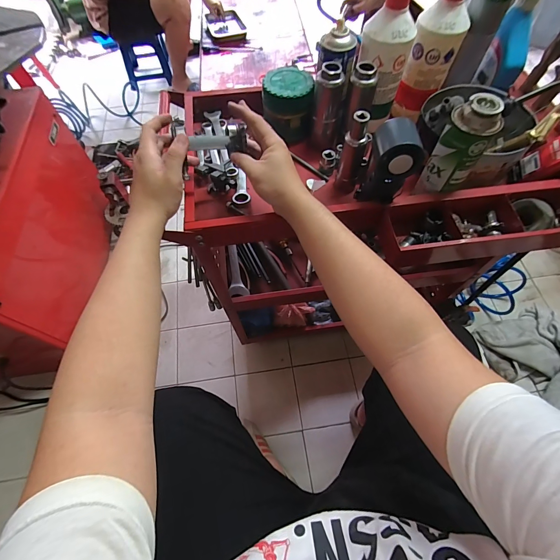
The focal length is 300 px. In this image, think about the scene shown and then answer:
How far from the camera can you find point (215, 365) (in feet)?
3.576

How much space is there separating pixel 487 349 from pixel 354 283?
1.001 metres

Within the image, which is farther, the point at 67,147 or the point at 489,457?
the point at 67,147

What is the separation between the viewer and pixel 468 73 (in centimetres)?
61.5

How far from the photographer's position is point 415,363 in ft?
1.034

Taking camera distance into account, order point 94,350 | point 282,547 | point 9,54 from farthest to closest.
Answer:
point 9,54, point 282,547, point 94,350

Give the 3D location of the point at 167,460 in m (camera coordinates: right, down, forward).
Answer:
(-0.170, 0.273, 0.461)

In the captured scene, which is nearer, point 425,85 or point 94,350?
point 94,350

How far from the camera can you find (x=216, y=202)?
1.882ft

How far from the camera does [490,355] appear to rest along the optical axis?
108.7 centimetres

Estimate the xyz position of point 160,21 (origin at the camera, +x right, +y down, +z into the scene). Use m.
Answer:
(-0.598, -1.296, 1.529)

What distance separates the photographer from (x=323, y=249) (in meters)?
0.393

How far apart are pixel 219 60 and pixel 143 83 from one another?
0.555 m

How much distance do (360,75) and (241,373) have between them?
0.914 metres

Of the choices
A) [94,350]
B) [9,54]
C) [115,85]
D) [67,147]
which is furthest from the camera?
[115,85]

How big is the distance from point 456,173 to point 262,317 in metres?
0.642

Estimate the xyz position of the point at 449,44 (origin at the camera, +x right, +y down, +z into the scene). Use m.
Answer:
(0.294, -0.408, 0.527)

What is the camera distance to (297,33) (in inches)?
75.61

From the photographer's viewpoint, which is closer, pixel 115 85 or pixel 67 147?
pixel 67 147

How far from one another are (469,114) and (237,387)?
0.957 meters

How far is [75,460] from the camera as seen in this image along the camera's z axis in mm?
236

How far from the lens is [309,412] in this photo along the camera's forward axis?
101.3cm

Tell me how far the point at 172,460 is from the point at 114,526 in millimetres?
277
